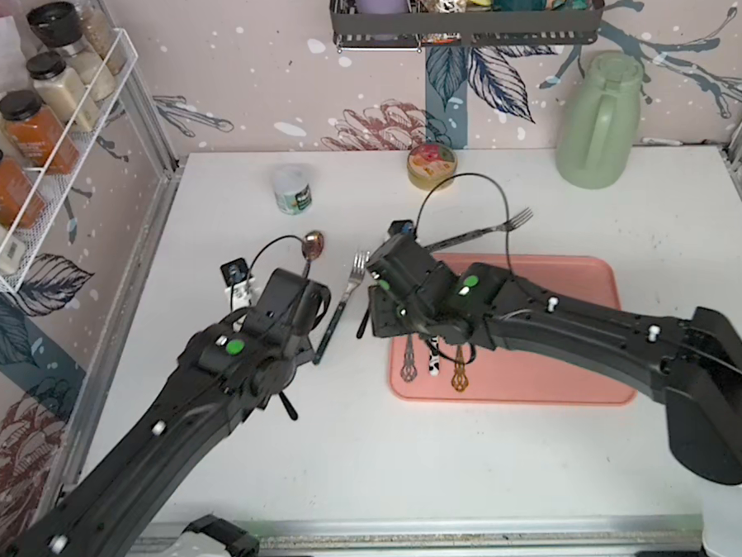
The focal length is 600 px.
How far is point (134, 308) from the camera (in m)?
1.023
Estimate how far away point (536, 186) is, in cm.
120.2
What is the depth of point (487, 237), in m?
1.105
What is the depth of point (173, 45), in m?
1.086
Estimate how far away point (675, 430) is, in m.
0.497
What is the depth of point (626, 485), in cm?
83.4
